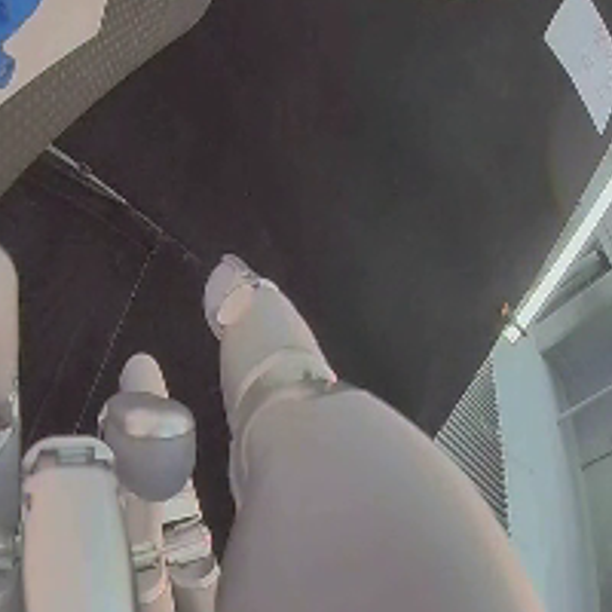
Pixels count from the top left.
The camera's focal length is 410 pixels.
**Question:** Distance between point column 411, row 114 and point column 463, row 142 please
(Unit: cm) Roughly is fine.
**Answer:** Somewhere around 15 cm.

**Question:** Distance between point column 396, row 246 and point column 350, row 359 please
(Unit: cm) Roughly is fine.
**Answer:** Somewhere around 27 cm.

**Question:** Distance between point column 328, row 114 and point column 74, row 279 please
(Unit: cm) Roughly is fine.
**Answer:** Somewhere around 62 cm.

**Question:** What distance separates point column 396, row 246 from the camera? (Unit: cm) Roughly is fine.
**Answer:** That's 106 cm.

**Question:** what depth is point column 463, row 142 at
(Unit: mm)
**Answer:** The depth is 1011 mm.

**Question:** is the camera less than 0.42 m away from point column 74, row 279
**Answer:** no

